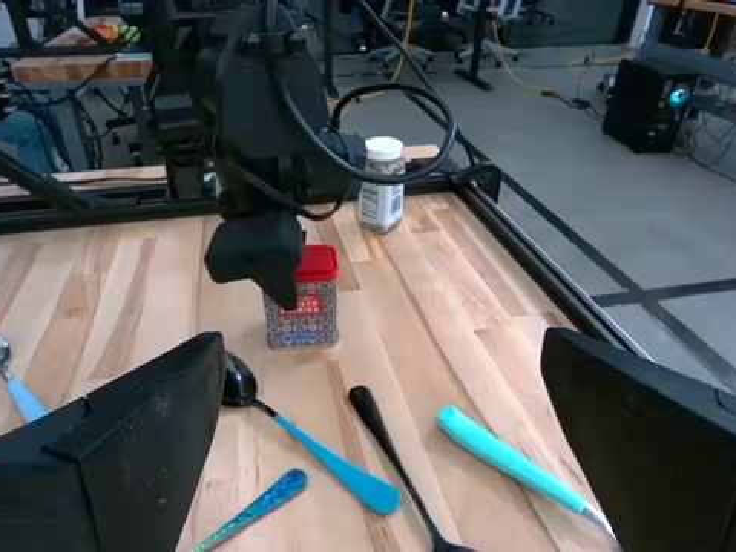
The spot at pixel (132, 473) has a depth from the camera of 0.070m.
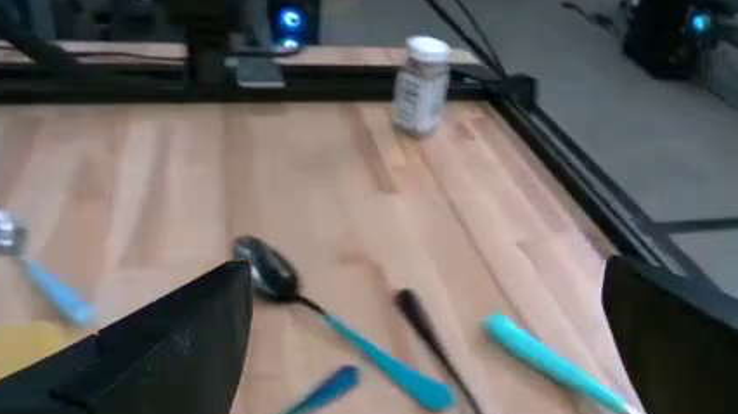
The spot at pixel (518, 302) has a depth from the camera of 0.457m.
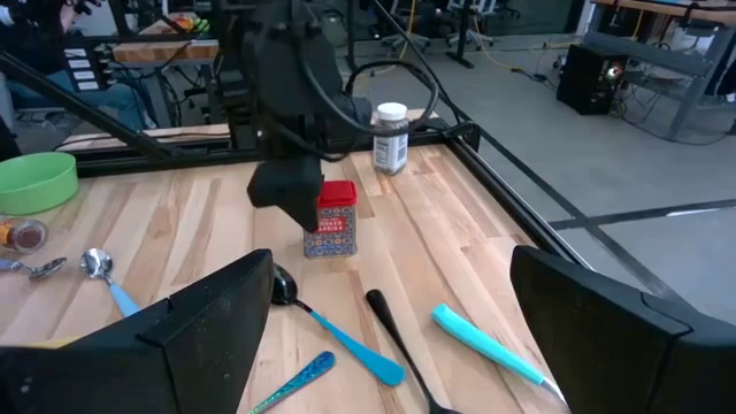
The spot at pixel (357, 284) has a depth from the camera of 0.416m.
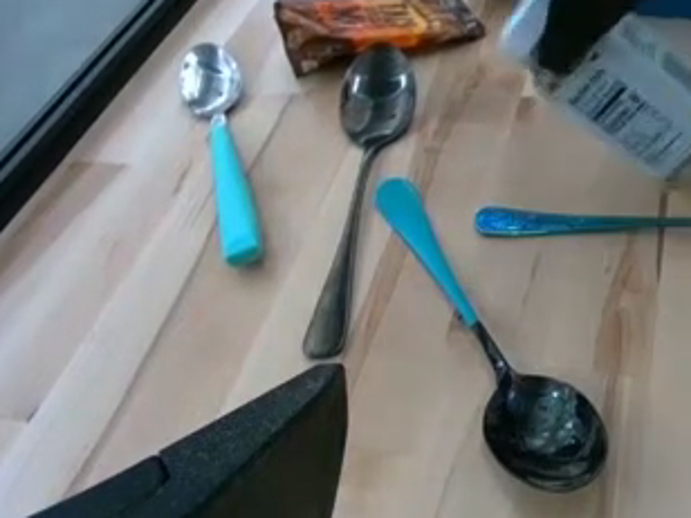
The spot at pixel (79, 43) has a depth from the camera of 2.626m.
